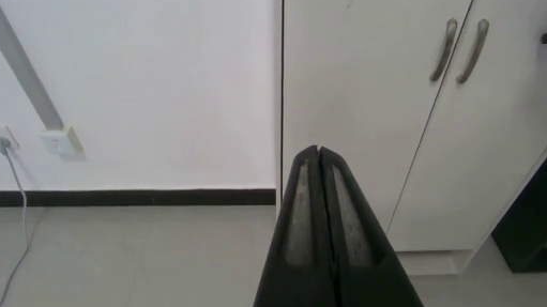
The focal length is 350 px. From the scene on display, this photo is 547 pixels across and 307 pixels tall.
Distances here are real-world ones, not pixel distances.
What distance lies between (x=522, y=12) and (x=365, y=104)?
0.266 meters

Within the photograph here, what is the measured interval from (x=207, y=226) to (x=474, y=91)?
90.2cm

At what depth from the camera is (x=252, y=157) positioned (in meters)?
1.118

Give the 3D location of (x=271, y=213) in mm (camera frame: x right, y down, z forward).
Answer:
(-8, 212, 1228)

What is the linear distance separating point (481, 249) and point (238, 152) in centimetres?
87.2

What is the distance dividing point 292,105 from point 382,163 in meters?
0.248

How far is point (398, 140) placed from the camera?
68.0 cm

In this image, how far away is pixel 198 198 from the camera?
1.231m

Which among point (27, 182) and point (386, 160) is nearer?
point (386, 160)

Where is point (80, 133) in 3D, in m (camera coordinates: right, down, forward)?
(-0.564, -0.058, 1.051)

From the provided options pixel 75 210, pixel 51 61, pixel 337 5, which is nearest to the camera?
pixel 337 5

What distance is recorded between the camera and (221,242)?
1152mm

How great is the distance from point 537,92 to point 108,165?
3.742ft

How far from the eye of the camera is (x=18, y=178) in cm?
118.0

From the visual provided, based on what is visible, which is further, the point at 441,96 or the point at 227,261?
the point at 227,261

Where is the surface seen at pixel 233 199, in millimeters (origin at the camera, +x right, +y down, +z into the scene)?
(-140, 163, 1237)

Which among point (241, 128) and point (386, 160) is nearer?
point (386, 160)

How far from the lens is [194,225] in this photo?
3.931ft

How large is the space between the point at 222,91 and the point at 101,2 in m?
0.333

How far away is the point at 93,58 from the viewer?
2.945 feet

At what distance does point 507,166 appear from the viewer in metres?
0.730

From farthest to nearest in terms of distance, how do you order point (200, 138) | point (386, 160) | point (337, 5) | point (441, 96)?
point (200, 138)
point (386, 160)
point (441, 96)
point (337, 5)

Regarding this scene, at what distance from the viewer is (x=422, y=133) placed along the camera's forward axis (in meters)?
0.670
